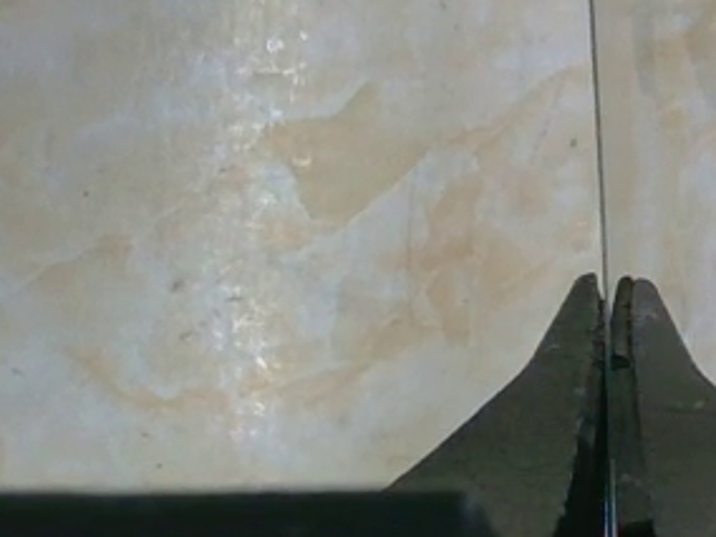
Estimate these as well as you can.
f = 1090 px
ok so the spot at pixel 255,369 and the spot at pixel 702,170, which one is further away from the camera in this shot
The spot at pixel 702,170 is further away.
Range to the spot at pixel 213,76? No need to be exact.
Around 23 centimetres.
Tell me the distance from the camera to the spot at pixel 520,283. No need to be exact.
It's 29 centimetres away.
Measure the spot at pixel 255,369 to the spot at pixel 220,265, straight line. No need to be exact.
Best guess: 3 centimetres.
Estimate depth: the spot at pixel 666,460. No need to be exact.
8 centimetres from the camera.
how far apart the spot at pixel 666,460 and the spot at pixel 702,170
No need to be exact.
Around 25 centimetres, point to point.
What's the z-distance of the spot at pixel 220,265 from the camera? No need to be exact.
Close to 25 centimetres.
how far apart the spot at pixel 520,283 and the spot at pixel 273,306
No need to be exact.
Roughly 7 centimetres in a straight line.
